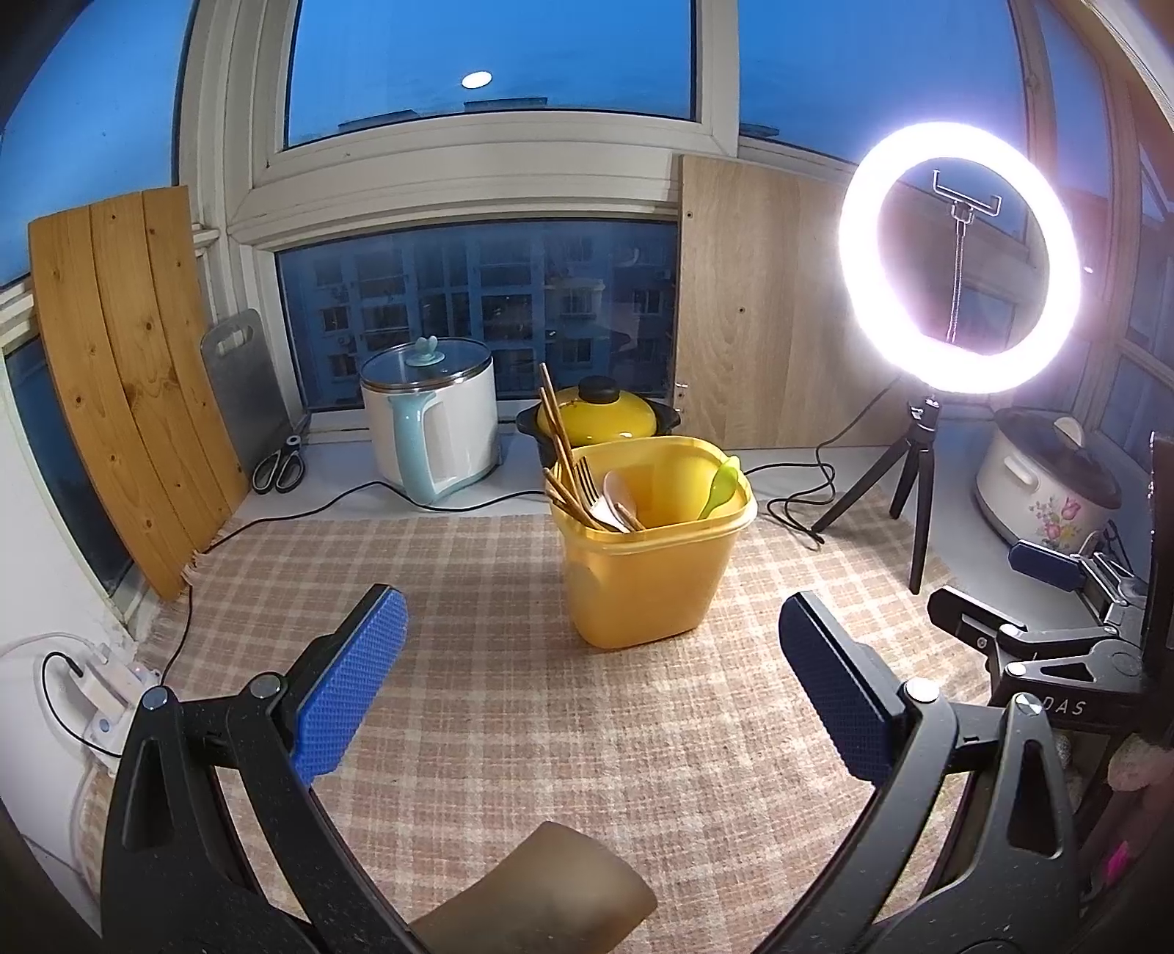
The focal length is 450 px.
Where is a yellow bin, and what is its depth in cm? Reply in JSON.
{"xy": [633, 588], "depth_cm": 30.9}
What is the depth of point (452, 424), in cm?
49.0
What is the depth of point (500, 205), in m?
0.511
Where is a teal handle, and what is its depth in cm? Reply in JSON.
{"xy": [409, 409], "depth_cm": 44.1}
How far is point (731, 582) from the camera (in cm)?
42.6
